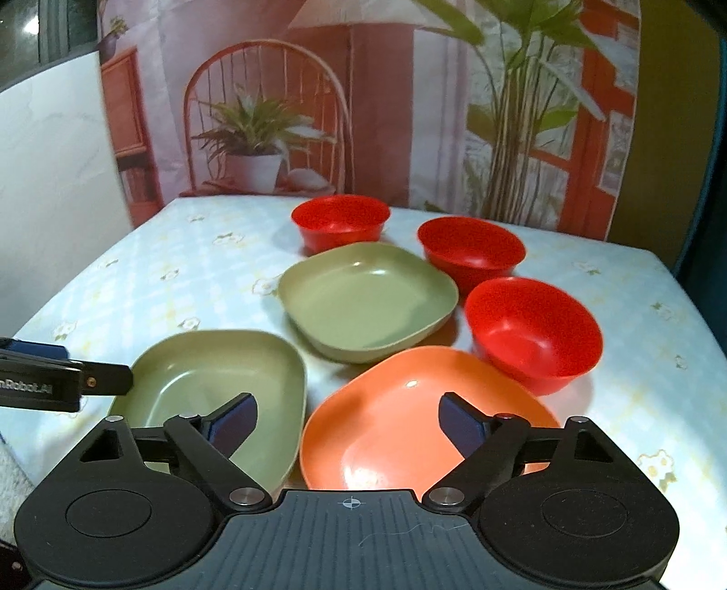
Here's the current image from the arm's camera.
Query: Compute the depth of pixel (x=190, y=189) in camera coordinates.
Result: approximately 0.759 m
Query: What's the straight distance from pixel (x=292, y=31) over to the orange plastic plate near (x=409, y=409)?
Result: approximately 0.642 m
Query: What distance separates pixel (x=120, y=314) from pixel (x=526, y=326)?
Result: approximately 0.438 m
Query: Which object lies further away from the lens, the orange plastic plate near (x=409, y=409) or pixel (x=121, y=179)?
Result: pixel (x=121, y=179)
Query: What's the depth of pixel (x=292, y=31) in this frame?
Result: approximately 0.449 m
Query: How much further from the camera does pixel (x=120, y=314) appear to be than pixel (x=273, y=336)?
Result: approximately 0.083 m
Query: Can you tell how far pixel (x=526, y=326) is from the camera?
Result: approximately 0.282 m
